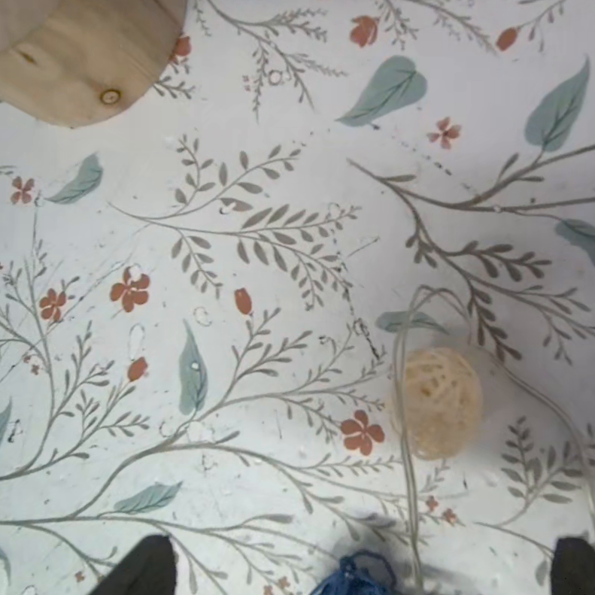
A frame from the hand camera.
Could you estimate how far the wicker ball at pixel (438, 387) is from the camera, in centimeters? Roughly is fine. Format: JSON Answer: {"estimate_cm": 17}
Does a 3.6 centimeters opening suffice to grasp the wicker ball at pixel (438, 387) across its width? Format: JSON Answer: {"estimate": true}
